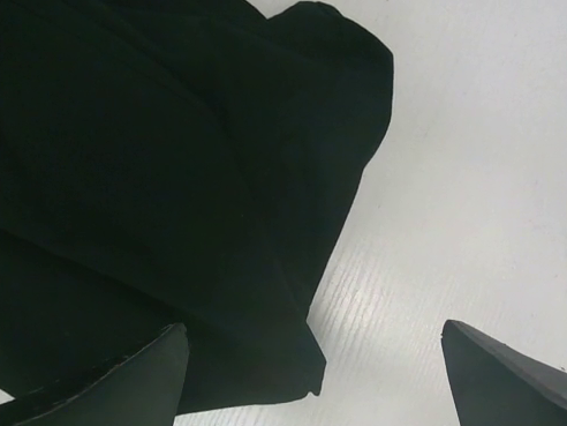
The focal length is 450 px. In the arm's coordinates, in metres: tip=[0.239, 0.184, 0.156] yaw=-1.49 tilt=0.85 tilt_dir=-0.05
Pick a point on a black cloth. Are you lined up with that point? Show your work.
Black cloth: pixel (159, 155)
Where the gripper would land if lowered straight down: (288, 302)
Gap right in the picture ≈ -0.070 m
Gap up in the picture ≈ 0.081 m
Picture right, in the arm's axes = (cos(yaw), sin(yaw)) = (cos(-1.49), sin(-1.49)) = (0.081, -0.997)
Picture up, in the arm's axes = (-sin(yaw), cos(yaw)) = (0.997, 0.081)
Move = gap right × picture right + gap up × picture up = -0.070 × (0.081, -0.997) + 0.081 × (0.997, 0.081) = (0.075, 0.076) m
Target = tip + move = (0.239, 0.184) + (0.075, 0.076) = (0.314, 0.260) m
Distance to move = √(0.075² + 0.076²) = 0.107 m
Lined up (within 0.02 m)? 0.107 ≥ 0.02, so no
